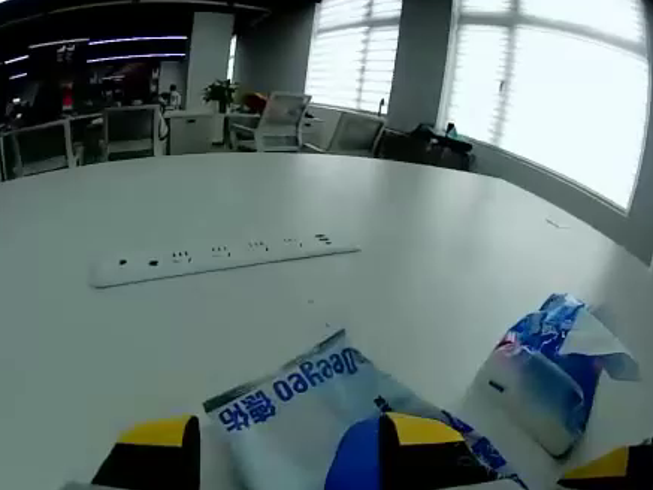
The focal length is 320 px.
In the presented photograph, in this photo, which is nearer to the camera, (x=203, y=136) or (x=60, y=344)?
(x=60, y=344)

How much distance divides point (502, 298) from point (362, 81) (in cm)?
330.4

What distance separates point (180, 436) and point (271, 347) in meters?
0.14

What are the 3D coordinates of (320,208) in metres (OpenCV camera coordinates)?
(-0.009, -0.058, 0.496)

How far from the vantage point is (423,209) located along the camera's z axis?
605 millimetres

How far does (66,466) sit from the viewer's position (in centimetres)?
8.9

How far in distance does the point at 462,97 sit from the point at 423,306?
8.242ft

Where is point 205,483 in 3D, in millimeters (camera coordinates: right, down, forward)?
(-57, 115, 113)

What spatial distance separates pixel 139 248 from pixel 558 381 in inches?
15.54

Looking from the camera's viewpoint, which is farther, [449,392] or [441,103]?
[441,103]

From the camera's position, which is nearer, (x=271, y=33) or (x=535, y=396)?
(x=535, y=396)

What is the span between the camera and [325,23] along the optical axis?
3.45 meters

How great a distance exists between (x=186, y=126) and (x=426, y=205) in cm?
235.2

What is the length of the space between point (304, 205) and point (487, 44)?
2.47 m

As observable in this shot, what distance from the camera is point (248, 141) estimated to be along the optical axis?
2384 mm

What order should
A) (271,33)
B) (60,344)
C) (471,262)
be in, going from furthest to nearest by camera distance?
(271,33), (471,262), (60,344)

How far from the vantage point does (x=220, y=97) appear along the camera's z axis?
2.75 m

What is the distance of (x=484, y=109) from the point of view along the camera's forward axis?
2.06 m

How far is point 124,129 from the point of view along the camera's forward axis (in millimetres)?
1885

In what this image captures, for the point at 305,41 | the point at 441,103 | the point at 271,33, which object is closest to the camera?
the point at 441,103

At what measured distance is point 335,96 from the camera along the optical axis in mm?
3454

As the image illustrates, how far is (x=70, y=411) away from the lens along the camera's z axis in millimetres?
120

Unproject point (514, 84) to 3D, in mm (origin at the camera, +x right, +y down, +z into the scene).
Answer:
(1395, -1193, 1791)
